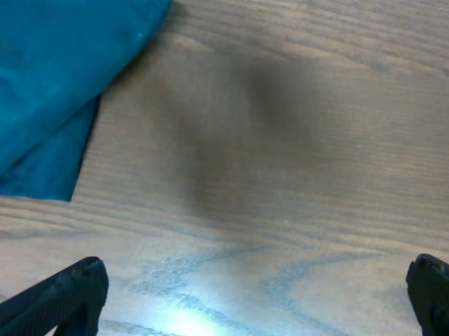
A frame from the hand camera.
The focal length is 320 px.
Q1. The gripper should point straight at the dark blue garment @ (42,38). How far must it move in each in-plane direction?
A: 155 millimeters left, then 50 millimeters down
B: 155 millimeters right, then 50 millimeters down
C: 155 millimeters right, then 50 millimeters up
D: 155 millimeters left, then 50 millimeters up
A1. D

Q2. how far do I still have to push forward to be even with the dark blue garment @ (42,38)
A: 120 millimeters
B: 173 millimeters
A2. B

